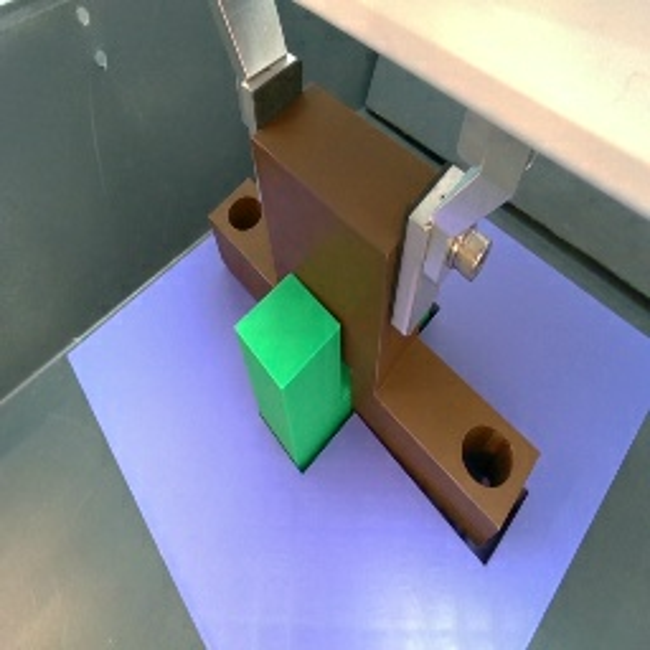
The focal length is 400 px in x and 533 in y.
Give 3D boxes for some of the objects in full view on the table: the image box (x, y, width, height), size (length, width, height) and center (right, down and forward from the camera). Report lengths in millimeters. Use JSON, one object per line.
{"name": "green rectangular block", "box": [236, 274, 114, 196], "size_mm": [33, 32, 54], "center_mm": [-12, 18, 172]}

